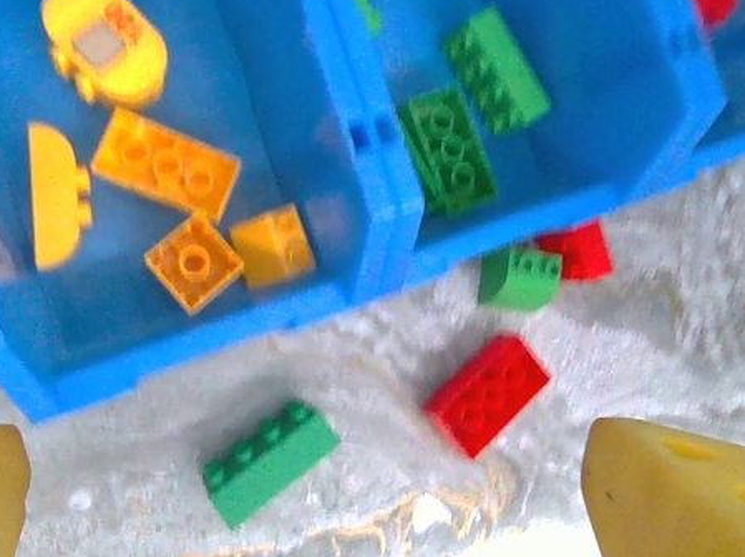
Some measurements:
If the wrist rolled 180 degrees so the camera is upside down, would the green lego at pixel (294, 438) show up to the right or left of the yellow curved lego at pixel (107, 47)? Left
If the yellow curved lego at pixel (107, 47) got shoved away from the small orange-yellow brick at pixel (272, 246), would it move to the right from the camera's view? No
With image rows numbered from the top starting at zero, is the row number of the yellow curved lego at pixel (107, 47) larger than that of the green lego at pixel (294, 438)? No
